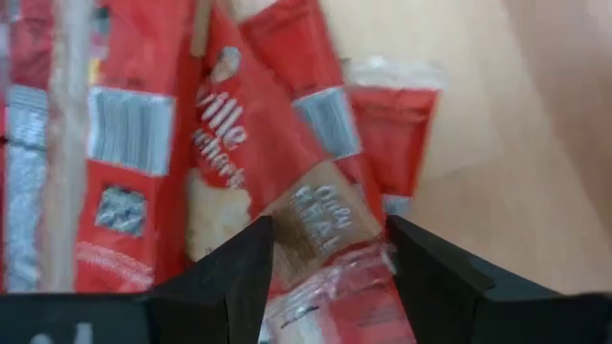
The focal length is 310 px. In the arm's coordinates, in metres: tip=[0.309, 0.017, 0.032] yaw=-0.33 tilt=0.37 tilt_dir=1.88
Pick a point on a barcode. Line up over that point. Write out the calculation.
Barcode: pixel (130, 115)
Spot straight below the gripper: (332, 227)
Offset right in the image ≈ -0.069 m
Offset up in the image ≈ 0.040 m
Image right, in the arm's axes = (cos(yaw), sin(yaw)) = (cos(-0.33), sin(-0.33)) = (0.946, -0.324)
Image up, in the arm's axes = (-sin(yaw), cos(yaw)) = (0.324, 0.946)
Move = offset right * image right + offset up * image up = -0.069 * (0.946, -0.324) + 0.040 * (0.324, 0.946) = (-0.052, 0.060) m
New position = tip + move = (0.309, 0.017) + (-0.052, 0.060) = (0.257, 0.077) m
Length of the move = sqrt((-0.052)^2 + 0.060^2) = 0.079 m
Lined up before moving (within 0.02 m)? 0.079 >= 0.02, so no
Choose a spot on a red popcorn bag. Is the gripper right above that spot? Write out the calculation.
Red popcorn bag: pixel (264, 165)
Spot straight below the gripper: (332, 227)
Offset right in the image ≈ -0.022 m
Offset up in the image ≈ 0.022 m
Image right, in the arm's axes = (cos(yaw), sin(yaw)) = (cos(-0.33), sin(-0.33)) = (0.946, -0.324)
Image up, in the arm's axes = (-sin(yaw), cos(yaw)) = (0.324, 0.946)
Move = offset right * image right + offset up * image up = -0.022 * (0.946, -0.324) + 0.022 * (0.324, 0.946) = (-0.014, 0.028) m
New position = tip + move = (0.309, 0.017) + (-0.014, 0.028) = (0.295, 0.045) m
Length of the move = sqrt((-0.014)^2 + 0.028^2) = 0.031 m
Lined up (within 0.02 m)? 0.031 >= 0.02, so no
